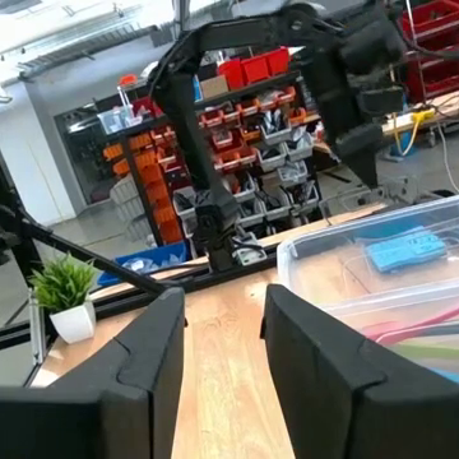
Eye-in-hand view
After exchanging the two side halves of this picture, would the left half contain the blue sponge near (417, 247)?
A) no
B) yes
B
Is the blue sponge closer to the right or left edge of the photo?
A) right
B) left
A
